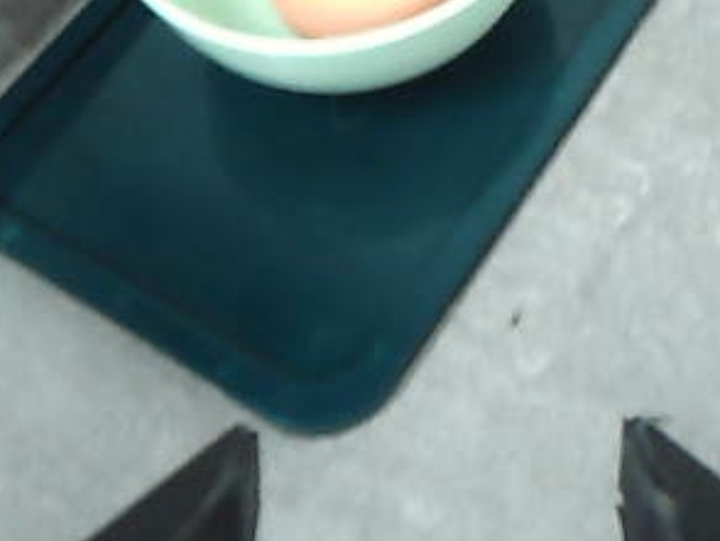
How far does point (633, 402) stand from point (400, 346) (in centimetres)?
6.5

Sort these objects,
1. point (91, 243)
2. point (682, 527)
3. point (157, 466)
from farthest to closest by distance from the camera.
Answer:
point (91, 243)
point (157, 466)
point (682, 527)

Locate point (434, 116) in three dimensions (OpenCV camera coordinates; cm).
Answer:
(2.3, -4.8, 34.1)

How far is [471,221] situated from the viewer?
12.64 inches

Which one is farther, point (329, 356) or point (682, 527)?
point (329, 356)

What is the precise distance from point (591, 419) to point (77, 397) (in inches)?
5.73

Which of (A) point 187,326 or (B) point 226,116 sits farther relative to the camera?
(B) point 226,116

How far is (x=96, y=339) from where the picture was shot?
0.333 metres

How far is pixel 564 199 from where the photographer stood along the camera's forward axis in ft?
1.072

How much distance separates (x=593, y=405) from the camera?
301 millimetres

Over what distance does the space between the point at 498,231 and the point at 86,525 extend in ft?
0.457

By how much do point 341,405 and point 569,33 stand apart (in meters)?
0.140

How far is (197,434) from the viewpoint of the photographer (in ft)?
1.037

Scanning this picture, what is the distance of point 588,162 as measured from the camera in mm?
330

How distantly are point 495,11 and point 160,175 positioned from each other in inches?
4.59

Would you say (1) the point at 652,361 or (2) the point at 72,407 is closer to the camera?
(1) the point at 652,361

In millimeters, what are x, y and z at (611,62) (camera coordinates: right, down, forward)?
(79, -65, 340)

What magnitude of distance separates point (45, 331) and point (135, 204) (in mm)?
46

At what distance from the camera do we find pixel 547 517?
0.291 meters

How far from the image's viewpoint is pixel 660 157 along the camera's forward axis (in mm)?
327

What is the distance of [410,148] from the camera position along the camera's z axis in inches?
13.31

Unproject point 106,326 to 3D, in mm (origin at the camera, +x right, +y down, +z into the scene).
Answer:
(-74, 16, 334)

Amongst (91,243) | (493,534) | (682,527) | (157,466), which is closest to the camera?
(682,527)
